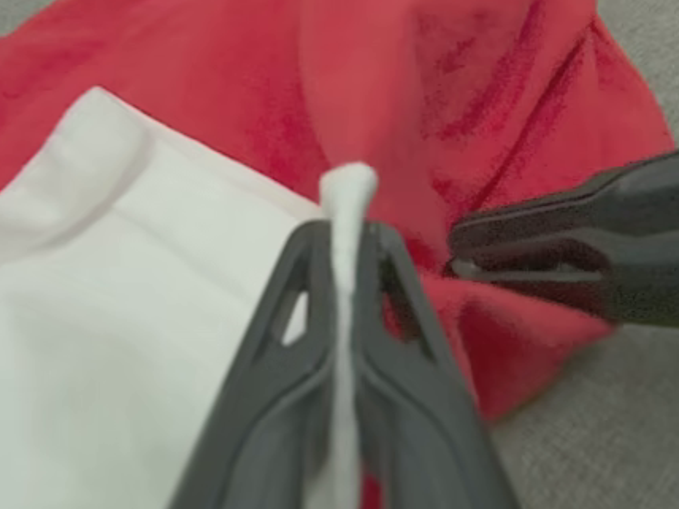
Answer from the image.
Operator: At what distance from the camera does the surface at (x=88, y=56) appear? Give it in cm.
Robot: Approximately 21.8 centimeters.
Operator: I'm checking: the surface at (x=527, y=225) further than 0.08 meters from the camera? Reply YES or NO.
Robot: YES.
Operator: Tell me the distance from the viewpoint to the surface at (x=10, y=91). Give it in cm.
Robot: Approximately 20.8 centimeters.
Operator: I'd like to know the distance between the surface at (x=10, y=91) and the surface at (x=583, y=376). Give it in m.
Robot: Approximately 0.164 meters.
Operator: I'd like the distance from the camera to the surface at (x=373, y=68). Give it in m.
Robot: Approximately 0.160 meters.
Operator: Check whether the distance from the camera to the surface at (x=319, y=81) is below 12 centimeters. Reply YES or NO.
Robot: NO.
